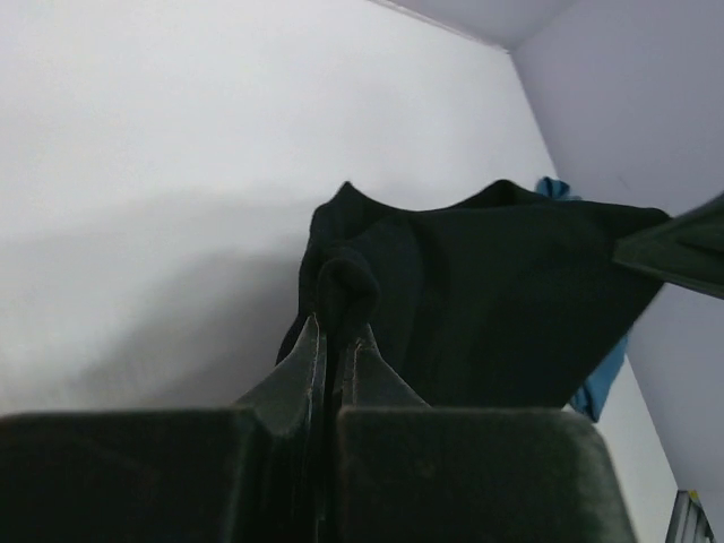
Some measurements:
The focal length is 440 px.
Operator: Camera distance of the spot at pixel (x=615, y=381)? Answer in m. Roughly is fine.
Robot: 0.60 metres.
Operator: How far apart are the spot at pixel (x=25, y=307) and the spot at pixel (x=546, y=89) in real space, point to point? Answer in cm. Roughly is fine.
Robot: 73 centimetres.
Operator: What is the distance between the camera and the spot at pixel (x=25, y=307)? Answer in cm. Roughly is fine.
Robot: 18 centimetres.
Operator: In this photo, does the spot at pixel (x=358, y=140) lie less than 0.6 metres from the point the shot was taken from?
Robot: Yes.
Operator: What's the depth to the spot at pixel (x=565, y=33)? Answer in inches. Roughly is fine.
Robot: 26 inches.
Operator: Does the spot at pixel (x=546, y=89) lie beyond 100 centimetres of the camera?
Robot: No.
